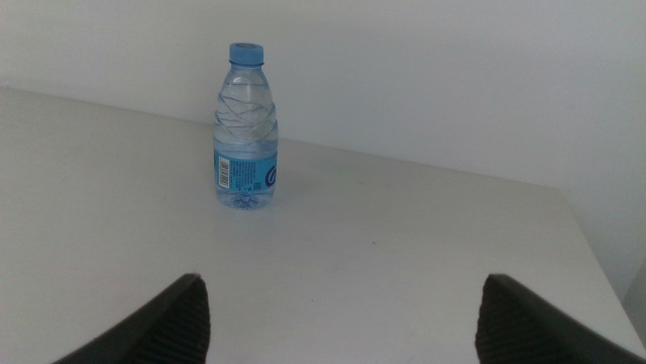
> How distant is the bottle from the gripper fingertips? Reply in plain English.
Right now, the bottle is 34.0 cm from the gripper tips.
